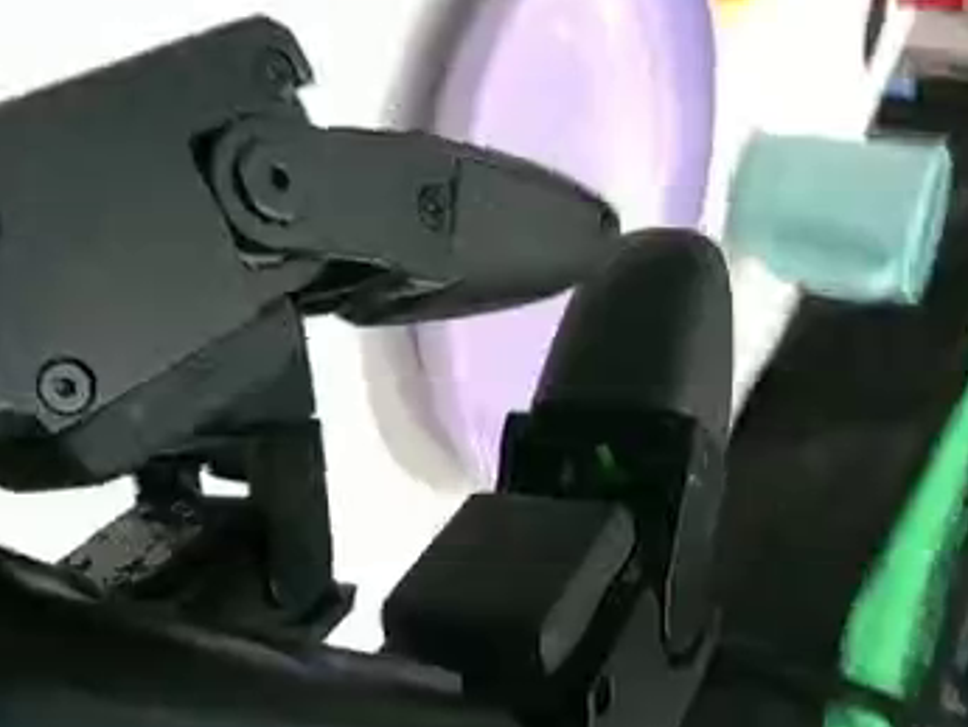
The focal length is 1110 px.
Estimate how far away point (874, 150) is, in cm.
53.8
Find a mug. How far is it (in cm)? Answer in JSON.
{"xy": [840, 217], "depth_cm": 53.1}
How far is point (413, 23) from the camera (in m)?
0.29
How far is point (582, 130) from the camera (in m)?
0.38
